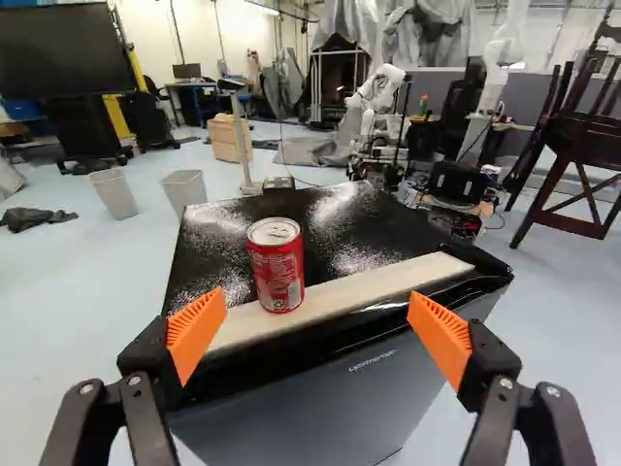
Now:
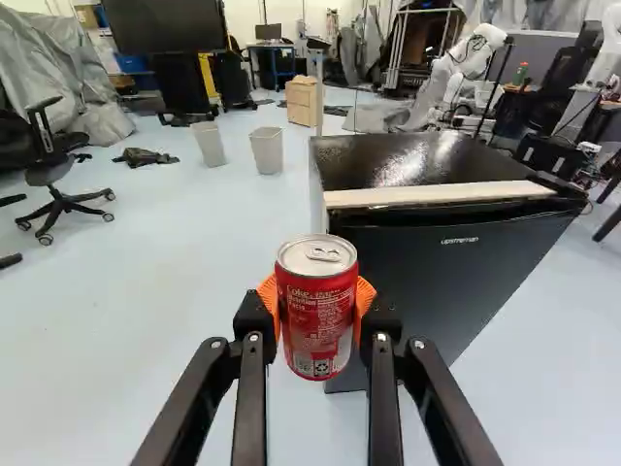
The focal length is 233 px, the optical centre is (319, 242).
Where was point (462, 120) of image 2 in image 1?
[380, 151]
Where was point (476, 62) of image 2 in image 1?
[384, 98]
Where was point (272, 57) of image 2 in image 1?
[194, 95]
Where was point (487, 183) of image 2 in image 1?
[396, 266]
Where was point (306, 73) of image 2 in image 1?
[231, 110]
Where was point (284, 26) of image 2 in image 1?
[204, 66]
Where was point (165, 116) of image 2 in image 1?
[66, 163]
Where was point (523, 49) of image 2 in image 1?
[421, 84]
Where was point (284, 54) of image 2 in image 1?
[207, 92]
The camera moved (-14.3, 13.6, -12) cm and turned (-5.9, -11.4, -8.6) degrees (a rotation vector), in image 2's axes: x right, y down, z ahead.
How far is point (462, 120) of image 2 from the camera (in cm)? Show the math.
In image 1: (380, 151)
Lens distortion: small
Corrected for the turn = (380, 151) rotated by (5.9, 11.4, 8.6) degrees = (455, 128)
Parallax in y = 128 - 120 = 8 px, too small to triangulate
Estimated depth ≈ 211.1 cm
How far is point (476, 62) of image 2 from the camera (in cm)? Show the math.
In image 1: (384, 98)
Lens distortion: small
Corrected for the turn = (384, 98) rotated by (5.9, 11.4, 8.6) degrees = (472, 64)
Parallax in x = 472 - 476 = -4 px, too small to triangulate
Estimated depth ≈ 194.1 cm
